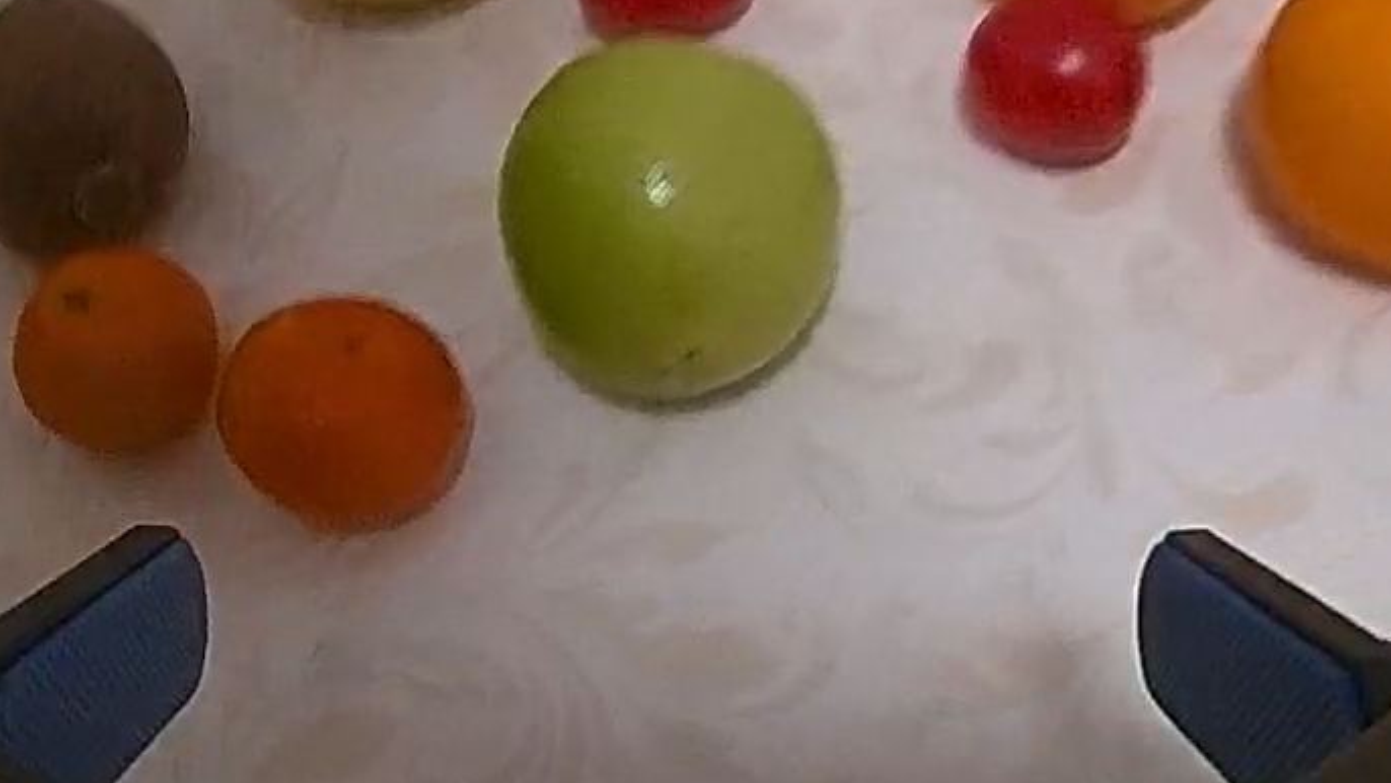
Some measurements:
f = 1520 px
To drag the kiwi away from the centre of the photo, which way should it be pulled, left or right?
(a) right
(b) left
Answer: b
If you stood beside the camera facing the same way as the lens, which side is the kiwi on, left or right?
(a) left
(b) right
Answer: a
